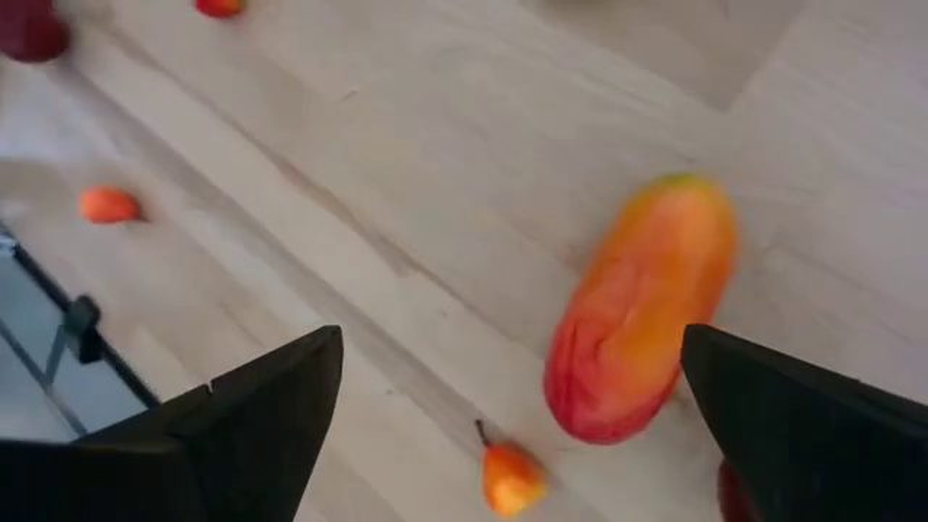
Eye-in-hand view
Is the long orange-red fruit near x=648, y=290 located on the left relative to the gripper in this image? no
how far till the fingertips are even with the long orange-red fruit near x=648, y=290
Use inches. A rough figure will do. 2 inches
